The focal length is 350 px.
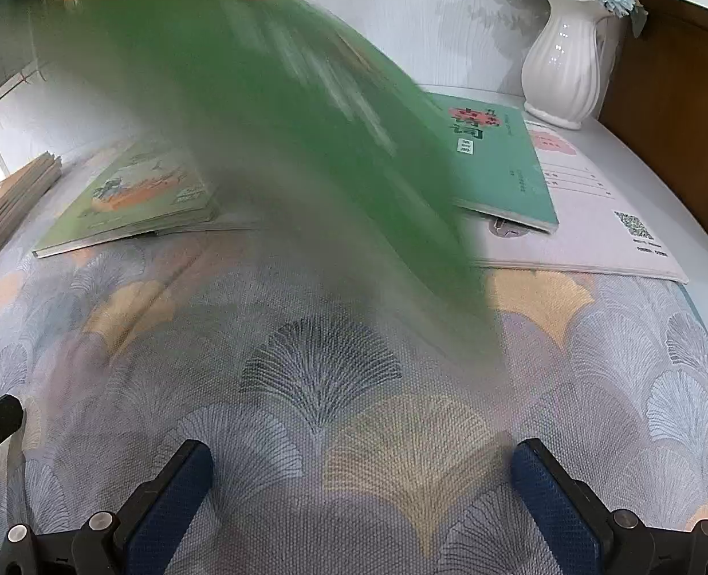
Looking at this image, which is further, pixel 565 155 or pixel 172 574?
pixel 565 155

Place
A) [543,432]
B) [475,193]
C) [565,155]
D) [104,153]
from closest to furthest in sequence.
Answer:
1. [543,432]
2. [475,193]
3. [565,155]
4. [104,153]

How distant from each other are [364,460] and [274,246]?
0.11 m

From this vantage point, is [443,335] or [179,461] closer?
[179,461]

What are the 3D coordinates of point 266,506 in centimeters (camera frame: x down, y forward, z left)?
(6.5, 9.0, 2.7)

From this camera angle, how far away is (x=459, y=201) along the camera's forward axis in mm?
172

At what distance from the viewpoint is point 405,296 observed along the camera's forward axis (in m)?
0.14

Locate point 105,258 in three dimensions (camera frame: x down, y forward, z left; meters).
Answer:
(-0.023, 0.176, 0.150)

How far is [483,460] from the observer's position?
96 mm

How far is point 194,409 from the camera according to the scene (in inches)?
4.42

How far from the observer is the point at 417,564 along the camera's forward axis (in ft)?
0.25

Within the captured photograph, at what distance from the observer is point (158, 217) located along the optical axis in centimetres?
17.5

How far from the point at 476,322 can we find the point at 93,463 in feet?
0.53

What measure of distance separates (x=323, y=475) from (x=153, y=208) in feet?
0.57

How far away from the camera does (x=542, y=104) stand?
319 millimetres

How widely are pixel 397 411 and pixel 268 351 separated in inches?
2.06

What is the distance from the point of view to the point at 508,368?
0.12m

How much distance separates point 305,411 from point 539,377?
0.09 metres

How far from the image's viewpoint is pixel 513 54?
0.36 meters

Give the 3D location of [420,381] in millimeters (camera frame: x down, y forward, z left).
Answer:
(32, 116, -23)

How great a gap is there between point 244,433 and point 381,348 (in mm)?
57

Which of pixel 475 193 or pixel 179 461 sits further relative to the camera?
pixel 475 193

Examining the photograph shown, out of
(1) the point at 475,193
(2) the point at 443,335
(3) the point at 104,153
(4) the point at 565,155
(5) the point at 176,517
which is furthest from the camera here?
(3) the point at 104,153
